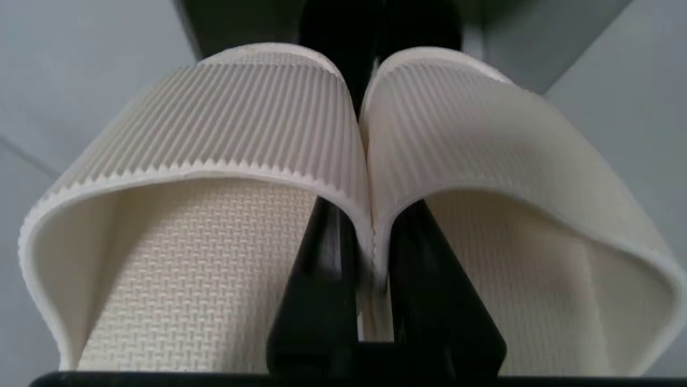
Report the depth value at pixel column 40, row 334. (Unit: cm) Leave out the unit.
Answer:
59.2
